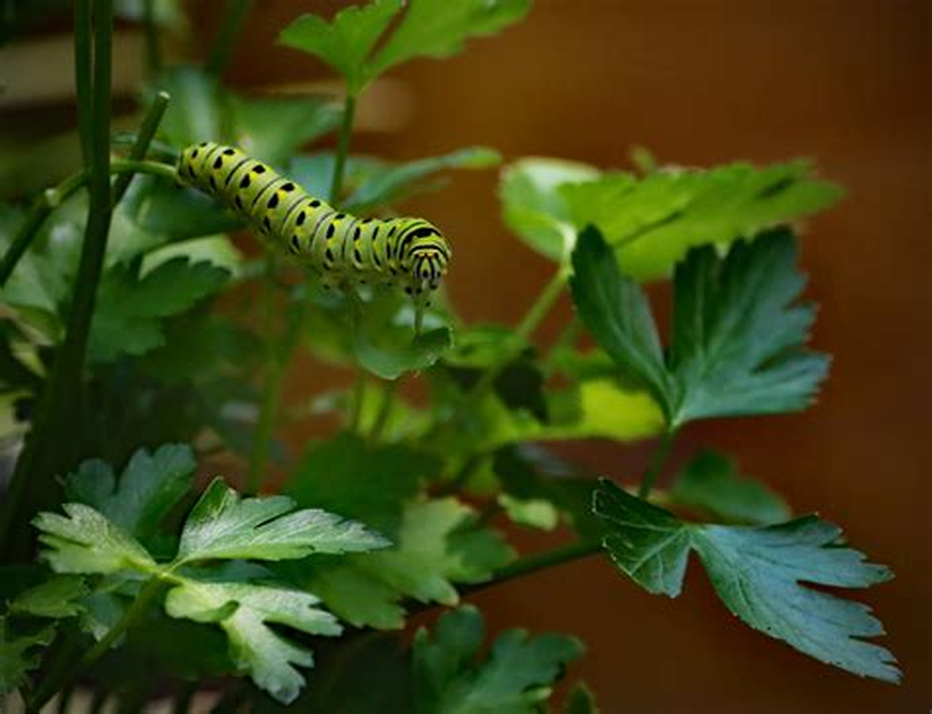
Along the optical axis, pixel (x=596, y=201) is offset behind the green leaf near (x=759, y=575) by 53 millimetres.
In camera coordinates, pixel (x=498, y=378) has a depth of 332 millimetres.
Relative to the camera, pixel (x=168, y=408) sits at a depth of 331 millimetres.
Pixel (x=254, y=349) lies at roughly 344 millimetres from the camera.
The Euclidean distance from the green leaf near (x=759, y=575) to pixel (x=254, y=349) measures 113 millimetres.
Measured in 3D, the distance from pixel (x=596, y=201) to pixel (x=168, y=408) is 80 millimetres.
